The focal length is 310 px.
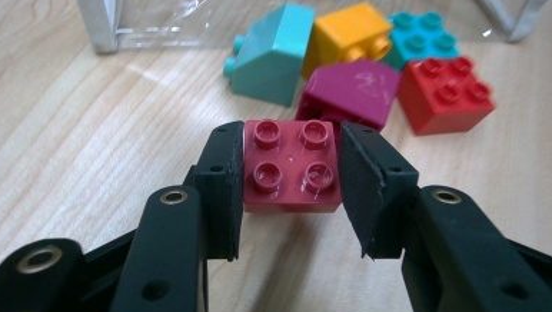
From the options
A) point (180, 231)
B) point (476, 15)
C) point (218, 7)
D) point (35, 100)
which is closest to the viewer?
point (180, 231)

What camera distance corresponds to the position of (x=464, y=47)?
0.19 meters

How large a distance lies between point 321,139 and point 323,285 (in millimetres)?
52

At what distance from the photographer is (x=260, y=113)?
145mm

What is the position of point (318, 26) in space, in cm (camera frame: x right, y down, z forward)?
(1.8, -5.5, 13.4)

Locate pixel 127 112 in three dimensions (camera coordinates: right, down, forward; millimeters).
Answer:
(-65, -19, 136)

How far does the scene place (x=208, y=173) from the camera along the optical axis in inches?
2.87

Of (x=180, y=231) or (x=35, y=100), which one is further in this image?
(x=35, y=100)

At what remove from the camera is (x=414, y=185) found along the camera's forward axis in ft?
0.24

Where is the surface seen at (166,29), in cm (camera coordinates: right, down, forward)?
(-5.8, -6.7, 16.4)

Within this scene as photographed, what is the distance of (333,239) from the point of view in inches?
4.67

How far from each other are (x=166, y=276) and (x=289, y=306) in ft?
0.22

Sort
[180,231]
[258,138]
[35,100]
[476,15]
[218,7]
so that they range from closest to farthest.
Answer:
[180,231] < [258,138] < [35,100] < [218,7] < [476,15]

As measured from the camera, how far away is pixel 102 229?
0.11 metres

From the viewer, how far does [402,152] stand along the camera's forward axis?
0.471 feet

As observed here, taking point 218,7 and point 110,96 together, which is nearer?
point 110,96

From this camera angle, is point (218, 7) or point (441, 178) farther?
point (218, 7)

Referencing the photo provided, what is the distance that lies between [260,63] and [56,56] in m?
0.10

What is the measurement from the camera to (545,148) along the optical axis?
0.512 ft

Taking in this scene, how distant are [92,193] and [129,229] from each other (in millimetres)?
21

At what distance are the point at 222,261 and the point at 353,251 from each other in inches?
1.94

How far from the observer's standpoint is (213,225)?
0.256 ft
